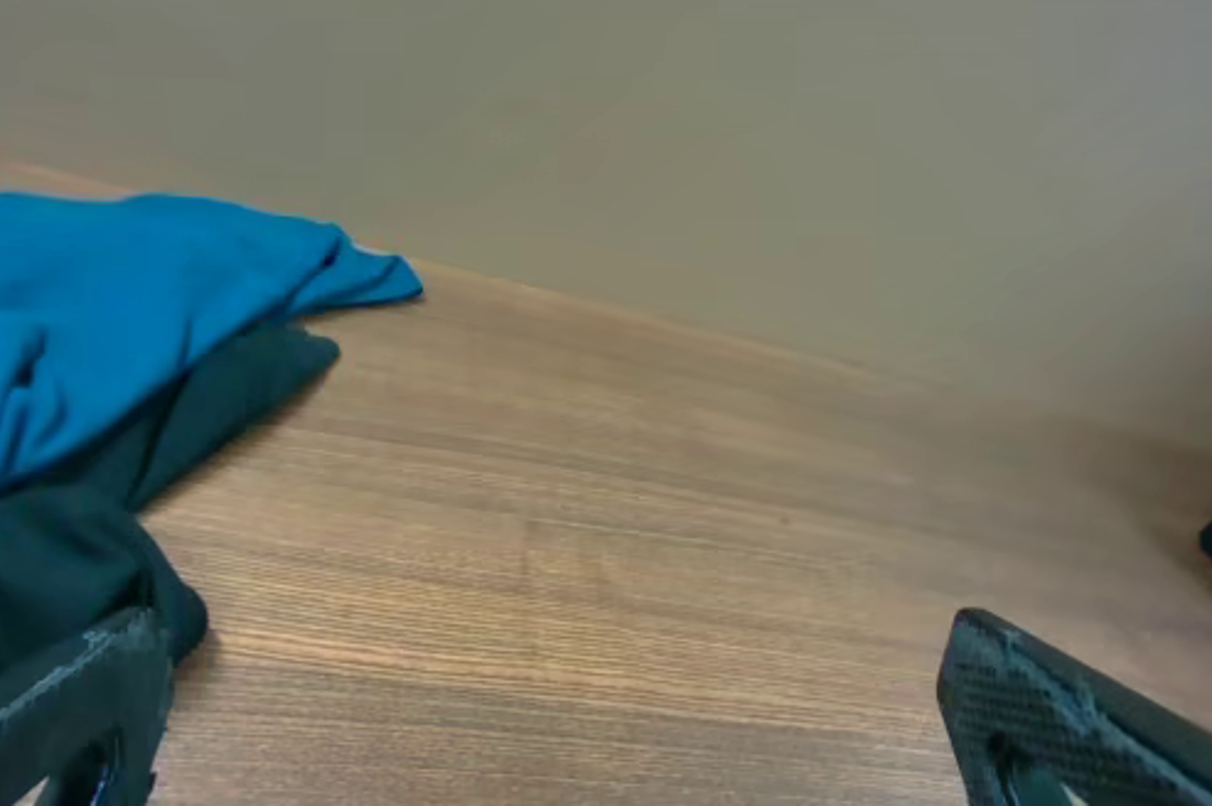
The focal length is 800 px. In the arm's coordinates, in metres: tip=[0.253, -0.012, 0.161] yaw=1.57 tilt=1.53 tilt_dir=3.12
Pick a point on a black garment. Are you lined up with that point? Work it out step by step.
Black garment: at (50, 561)
Spot straight below the gripper: below the picture
Offset right in the picture: about -0.121 m
Offset up in the picture: about 0.120 m
Picture right, in the arm's axes = (cos(yaw), sin(yaw)) = (cos(1.57), sin(1.57)) = (0.001, 1.000)
Picture up, in the arm's axes = (-sin(yaw), cos(yaw)) = (-1.000, 0.001)
Move = offset right * picture right + offset up * picture up = -0.121 * (0.001, 1.000) + 0.120 * (-1.000, 0.001) = (-0.120, -0.121) m
Goal = tip + move = (0.253, -0.012) + (-0.120, -0.121) = (0.133, -0.133) m
Distance to move = sqrt((-0.120)^2 + (-0.121)^2) = 0.170 m
Lined up (within 0.02 m)? 0.170 >= 0.02, so no
